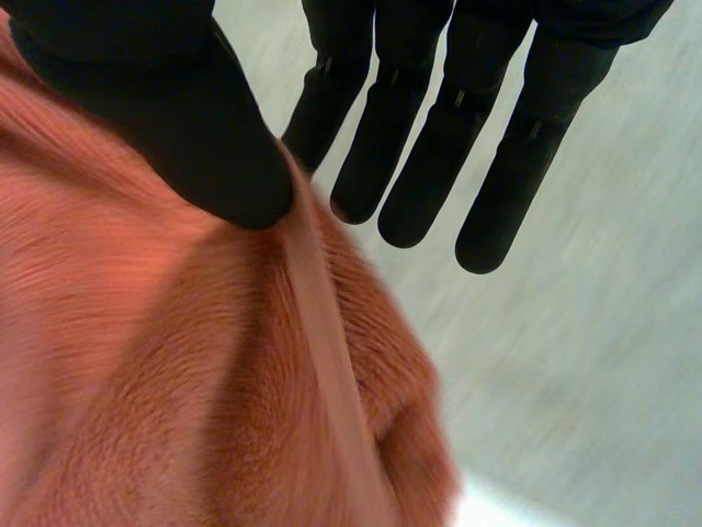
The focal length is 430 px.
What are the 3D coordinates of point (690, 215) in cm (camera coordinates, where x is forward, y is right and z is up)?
(51.7, 41.5, 5.4)

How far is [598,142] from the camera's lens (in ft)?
1.78

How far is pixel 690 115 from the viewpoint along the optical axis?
0.52m

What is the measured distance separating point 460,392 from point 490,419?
5.2cm

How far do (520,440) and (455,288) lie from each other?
8.44 inches

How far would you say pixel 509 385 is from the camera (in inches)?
22.22

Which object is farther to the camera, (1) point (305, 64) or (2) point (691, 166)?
(1) point (305, 64)

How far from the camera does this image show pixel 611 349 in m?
0.54

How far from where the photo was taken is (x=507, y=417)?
0.56 metres

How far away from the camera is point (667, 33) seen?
527mm

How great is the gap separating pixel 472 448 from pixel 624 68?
1.725ft

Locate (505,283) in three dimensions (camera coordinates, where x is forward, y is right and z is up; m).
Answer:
(0.568, 0.208, -0.031)

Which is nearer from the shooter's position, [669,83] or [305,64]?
[669,83]

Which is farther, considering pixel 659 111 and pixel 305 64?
pixel 305 64

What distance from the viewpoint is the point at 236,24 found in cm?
67.2

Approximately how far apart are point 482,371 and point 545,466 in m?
0.14

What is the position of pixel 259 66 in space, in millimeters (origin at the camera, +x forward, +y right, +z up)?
(661, -135, 297)

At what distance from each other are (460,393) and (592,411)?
6.42 inches

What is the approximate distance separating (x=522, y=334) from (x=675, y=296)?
0.18 meters

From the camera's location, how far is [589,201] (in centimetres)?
54.5

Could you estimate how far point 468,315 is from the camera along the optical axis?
57.9 cm
